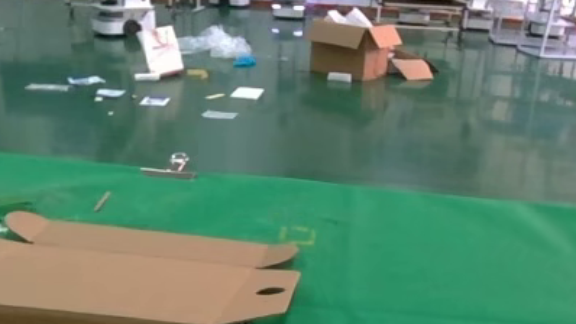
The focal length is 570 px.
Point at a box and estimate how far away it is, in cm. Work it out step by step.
Location: (345, 48)
Edge pixels: (311, 47), (388, 54)
Span in the image = √((388 − 311)² + (54 − 47)²) = 77 px
True span ≈ 55.1 cm
Distance = focal length × true span ÷ span in the image = 570 × 55.1 ÷ 77 = 407.9 cm
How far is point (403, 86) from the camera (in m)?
3.98
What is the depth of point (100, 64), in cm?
391.6
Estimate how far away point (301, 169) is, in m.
2.59
